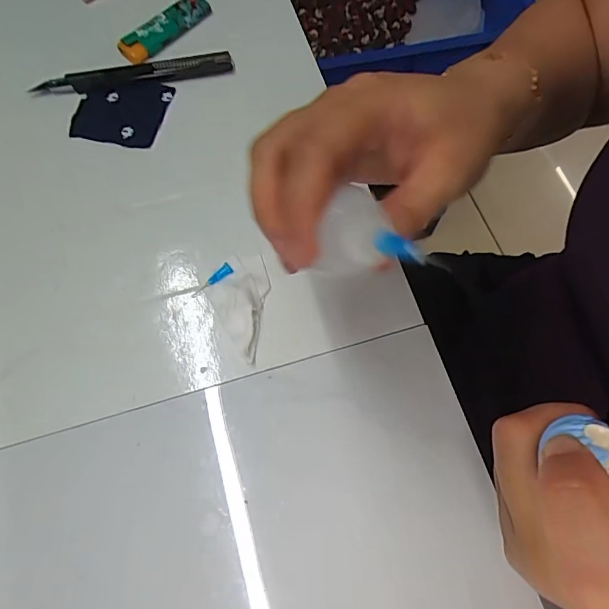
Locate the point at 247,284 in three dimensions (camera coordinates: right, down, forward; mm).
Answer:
(-35, -12, 279)

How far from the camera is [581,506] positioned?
0.101 m

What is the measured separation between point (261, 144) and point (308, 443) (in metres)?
0.167

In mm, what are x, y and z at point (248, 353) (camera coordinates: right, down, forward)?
(-33, 28, 263)

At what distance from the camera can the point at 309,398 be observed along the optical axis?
0.861 ft

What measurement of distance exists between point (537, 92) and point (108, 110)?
28.3 centimetres

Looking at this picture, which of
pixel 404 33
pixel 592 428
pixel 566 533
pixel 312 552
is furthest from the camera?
pixel 404 33

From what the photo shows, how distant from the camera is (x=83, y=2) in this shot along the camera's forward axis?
1.210 ft

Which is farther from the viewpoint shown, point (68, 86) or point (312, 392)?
point (68, 86)

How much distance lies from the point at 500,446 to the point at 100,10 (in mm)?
435

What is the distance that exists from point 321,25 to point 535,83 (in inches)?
33.34

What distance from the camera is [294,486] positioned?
10.04 inches

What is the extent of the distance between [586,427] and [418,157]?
110mm

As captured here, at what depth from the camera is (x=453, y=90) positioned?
18.7cm

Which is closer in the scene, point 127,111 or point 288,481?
point 288,481

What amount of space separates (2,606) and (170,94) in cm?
32.9

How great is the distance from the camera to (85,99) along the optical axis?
330mm

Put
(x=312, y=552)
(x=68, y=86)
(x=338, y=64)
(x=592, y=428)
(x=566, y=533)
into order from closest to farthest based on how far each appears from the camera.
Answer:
(x=566, y=533) < (x=592, y=428) < (x=312, y=552) < (x=68, y=86) < (x=338, y=64)

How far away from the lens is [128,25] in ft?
1.284

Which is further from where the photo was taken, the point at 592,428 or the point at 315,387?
the point at 315,387

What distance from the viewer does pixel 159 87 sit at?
0.336 metres

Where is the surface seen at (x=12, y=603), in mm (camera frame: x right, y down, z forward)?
(-148, 151, 228)

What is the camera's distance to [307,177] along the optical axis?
0.150m
